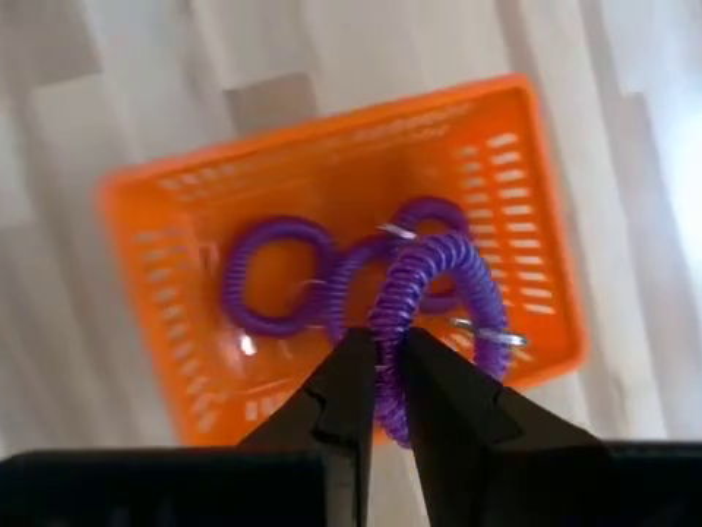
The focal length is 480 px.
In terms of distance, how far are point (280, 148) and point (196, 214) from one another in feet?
0.21

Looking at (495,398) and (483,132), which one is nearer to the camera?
(495,398)

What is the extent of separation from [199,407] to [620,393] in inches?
8.72

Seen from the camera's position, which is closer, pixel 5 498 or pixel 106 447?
pixel 5 498

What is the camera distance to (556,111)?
237mm

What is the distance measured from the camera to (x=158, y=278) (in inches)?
6.50

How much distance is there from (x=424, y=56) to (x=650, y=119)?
4.99 inches

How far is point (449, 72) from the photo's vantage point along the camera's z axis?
0.22 m

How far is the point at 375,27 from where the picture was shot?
21.5 cm

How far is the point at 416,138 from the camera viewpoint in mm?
209

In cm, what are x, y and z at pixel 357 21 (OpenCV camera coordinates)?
(0.3, -11.0, 21.4)

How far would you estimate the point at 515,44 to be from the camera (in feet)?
0.75

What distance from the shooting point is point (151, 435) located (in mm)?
211

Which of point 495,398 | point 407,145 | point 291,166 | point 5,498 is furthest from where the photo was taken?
point 407,145

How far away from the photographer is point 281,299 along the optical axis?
214 mm

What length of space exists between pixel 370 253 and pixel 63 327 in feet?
0.44

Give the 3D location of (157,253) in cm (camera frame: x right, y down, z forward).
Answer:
(-7.0, -0.3, 16.9)

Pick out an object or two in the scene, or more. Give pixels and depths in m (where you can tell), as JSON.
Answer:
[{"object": "orange basket", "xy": [164, 205], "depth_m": 0.184}, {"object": "purple spring keychain", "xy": [435, 286]}]
